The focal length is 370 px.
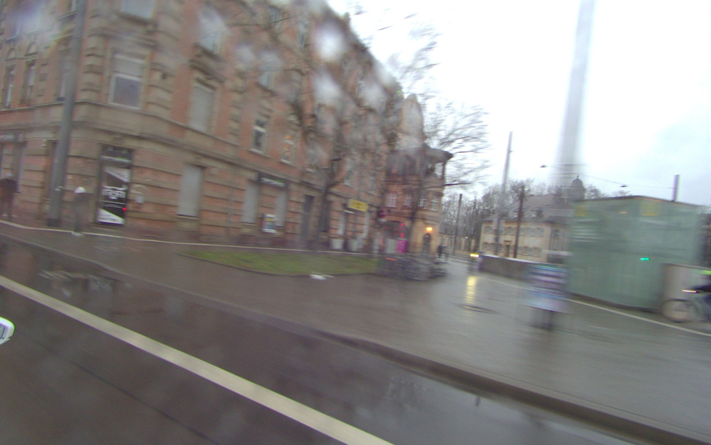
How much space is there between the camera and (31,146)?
1684cm

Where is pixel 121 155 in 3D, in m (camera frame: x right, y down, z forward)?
(-9.60, -3.00, 14.90)

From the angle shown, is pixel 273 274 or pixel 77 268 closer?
pixel 77 268

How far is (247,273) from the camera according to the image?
396 inches

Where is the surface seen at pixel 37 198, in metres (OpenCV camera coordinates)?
(-13.80, -1.39, 15.78)

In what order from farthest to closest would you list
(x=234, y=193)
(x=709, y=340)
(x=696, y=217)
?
(x=234, y=193)
(x=696, y=217)
(x=709, y=340)

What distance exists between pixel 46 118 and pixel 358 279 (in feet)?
50.7

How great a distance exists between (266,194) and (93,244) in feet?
35.7

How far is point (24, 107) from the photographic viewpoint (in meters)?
17.2

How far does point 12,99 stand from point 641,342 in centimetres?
2654

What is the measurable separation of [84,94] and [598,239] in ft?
71.3

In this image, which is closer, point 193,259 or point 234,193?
point 193,259

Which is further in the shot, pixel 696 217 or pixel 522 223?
pixel 522 223

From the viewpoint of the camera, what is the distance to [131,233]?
15.0 m

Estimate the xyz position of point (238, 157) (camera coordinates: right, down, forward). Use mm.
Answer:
(-6323, -3828, 19486)

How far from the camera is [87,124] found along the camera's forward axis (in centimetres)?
1430

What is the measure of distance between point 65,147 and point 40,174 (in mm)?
4347

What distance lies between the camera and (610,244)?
14.6m

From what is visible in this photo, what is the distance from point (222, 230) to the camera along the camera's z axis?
18.8 metres

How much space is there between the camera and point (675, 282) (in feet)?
41.1

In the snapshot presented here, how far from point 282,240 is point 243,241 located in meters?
3.31

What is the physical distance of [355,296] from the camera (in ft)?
28.1

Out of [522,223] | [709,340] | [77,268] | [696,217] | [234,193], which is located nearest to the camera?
[77,268]
